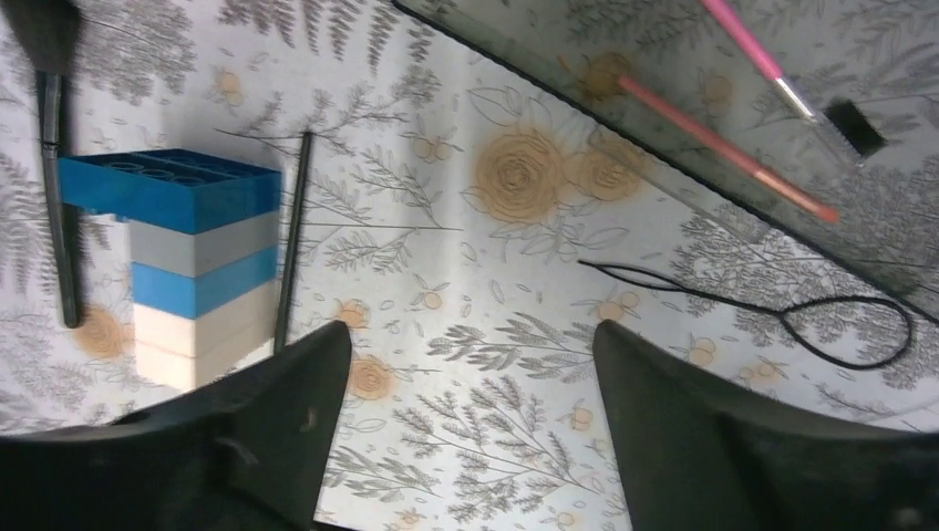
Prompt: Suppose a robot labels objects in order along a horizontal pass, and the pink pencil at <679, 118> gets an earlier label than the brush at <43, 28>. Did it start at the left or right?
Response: right

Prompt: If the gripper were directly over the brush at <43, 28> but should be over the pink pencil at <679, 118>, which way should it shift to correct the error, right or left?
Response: right

